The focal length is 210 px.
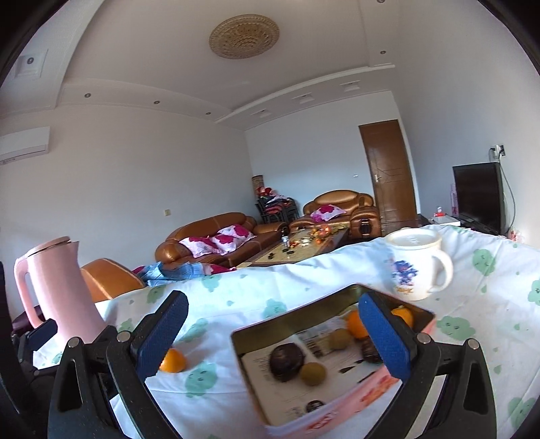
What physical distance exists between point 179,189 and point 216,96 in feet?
5.62

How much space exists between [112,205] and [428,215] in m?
5.01

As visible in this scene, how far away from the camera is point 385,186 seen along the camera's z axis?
146.66 inches

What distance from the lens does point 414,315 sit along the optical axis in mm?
188

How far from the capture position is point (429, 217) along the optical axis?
2.98 m

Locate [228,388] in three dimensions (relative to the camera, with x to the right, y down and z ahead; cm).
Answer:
(-5.0, 17.9, 18.5)

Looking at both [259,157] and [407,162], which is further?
[259,157]

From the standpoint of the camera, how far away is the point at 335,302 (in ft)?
0.93

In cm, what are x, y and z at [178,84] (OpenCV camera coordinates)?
(-132.4, -209.5, 215.7)

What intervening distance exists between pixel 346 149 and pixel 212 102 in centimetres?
278.4

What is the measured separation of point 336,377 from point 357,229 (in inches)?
125.58

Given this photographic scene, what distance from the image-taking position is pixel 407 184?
3518 mm

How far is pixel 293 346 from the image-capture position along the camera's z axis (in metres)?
0.20

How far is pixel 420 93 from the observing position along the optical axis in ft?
5.79

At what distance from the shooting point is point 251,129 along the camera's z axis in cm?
463.3

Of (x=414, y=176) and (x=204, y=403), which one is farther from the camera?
(x=414, y=176)

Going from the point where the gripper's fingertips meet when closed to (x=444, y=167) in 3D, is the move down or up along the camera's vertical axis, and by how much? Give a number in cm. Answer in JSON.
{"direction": "up", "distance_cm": 87.9}

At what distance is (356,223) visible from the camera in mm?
3089

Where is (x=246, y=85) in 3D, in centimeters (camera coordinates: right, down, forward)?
(-42.8, -241.7, 276.0)

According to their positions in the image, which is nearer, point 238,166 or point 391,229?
point 391,229

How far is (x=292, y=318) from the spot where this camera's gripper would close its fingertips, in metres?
0.15

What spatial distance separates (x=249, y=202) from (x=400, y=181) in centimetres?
329.2

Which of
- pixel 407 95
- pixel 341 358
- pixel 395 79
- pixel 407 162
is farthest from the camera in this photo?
pixel 407 162

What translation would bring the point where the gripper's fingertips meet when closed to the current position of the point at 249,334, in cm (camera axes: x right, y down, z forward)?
(-3.0, 9.2, 11.0)

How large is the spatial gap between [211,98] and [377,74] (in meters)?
2.95

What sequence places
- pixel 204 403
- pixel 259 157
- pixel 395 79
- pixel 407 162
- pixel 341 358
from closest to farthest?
1. pixel 204 403
2. pixel 341 358
3. pixel 395 79
4. pixel 407 162
5. pixel 259 157

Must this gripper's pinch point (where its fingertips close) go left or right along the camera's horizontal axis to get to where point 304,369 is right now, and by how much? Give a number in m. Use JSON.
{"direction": "right", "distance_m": 0.032}
